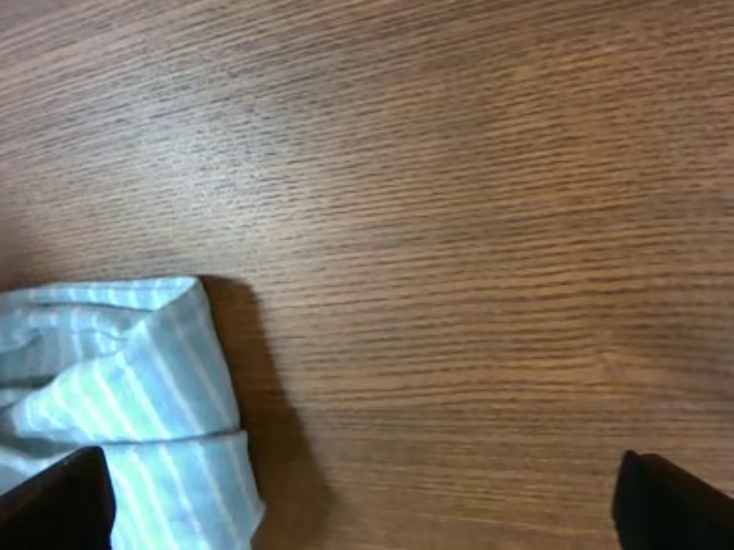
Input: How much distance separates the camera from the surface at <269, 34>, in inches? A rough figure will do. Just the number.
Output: 7
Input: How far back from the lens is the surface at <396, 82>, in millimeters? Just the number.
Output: 178
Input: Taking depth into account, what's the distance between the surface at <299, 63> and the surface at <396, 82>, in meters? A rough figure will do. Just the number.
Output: 0.03
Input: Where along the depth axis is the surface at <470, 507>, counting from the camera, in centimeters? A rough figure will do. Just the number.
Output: 20
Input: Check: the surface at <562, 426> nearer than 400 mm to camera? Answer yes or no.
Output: Yes.
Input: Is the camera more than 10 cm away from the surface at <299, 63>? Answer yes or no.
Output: Yes.
